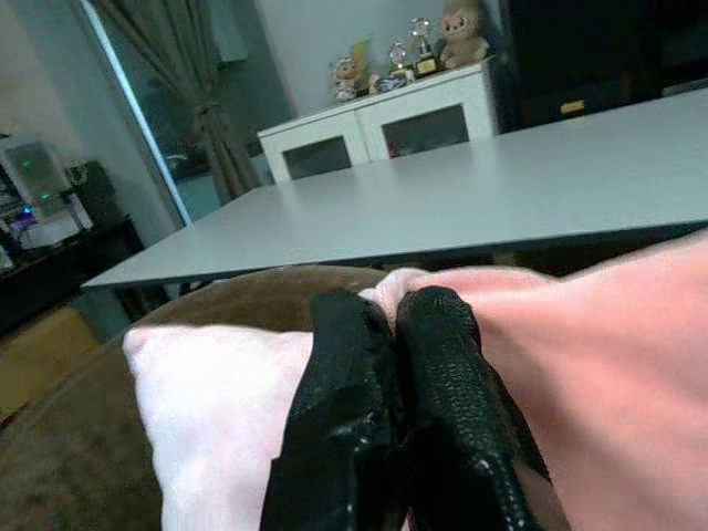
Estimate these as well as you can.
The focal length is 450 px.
Question: Is the point at (x=47, y=453) more than 30 cm from where the picture was taken? Return a boolean.
Answer: True

Question: Would you say the point at (x=85, y=510) is behind the point at (x=243, y=424), depth-wise, from the camera's view? Return a boolean.
Answer: True

Question: What is the depth value of the point at (x=626, y=315)?
Answer: 9.0 cm

Question: What is the distance between the camera and the point at (x=590, y=439)?
Answer: 8.8 cm

Question: How far does the point at (x=385, y=323) lie from the point of view of this shot?
Answer: 8.6 cm

Question: Range to the point at (x=645, y=437)?
Answer: 8.4 cm

